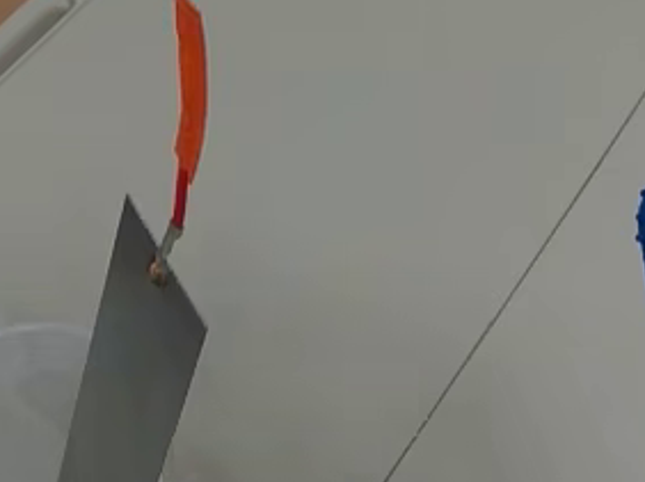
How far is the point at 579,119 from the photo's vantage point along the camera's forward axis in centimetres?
36.0

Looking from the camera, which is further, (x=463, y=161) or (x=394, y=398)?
(x=463, y=161)

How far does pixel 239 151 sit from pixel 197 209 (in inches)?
1.24

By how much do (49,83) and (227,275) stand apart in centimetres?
14.4

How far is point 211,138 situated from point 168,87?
39mm

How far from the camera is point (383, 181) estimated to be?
362mm

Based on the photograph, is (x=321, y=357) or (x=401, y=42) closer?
(x=321, y=357)

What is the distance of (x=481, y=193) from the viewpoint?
13.82 inches

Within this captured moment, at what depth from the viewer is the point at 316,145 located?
37.8cm

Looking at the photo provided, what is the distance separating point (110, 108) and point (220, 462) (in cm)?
17.5

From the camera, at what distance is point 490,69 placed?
38.2cm

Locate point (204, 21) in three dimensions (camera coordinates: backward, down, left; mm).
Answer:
(-426, -105, 56)

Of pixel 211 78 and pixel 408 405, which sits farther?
pixel 211 78

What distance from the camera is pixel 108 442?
0.227 metres

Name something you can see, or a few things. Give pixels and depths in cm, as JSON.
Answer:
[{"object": "plate", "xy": [117, 428], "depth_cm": 22.3}]

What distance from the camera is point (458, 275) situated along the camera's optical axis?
0.335 metres

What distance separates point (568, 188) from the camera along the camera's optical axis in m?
0.345

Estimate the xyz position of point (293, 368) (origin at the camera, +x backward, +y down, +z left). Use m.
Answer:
(-0.328, 0.046, 0.010)
